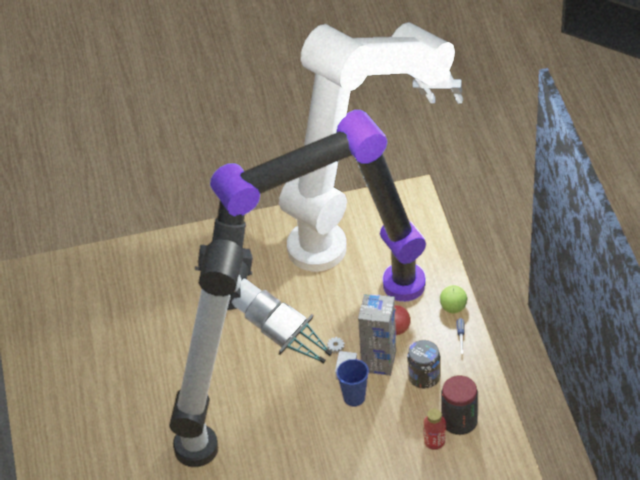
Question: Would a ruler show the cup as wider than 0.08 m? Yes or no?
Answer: No

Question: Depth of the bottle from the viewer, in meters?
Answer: Approx. 3.80 m

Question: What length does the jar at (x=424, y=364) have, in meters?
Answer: Approx. 0.11 m

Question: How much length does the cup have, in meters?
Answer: Approx. 0.11 m

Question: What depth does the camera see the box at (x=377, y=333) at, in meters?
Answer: Approx. 3.89 m

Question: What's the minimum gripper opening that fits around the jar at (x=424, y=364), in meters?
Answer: Approx. 0.07 m

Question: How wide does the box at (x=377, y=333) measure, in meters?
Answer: Approx. 0.08 m

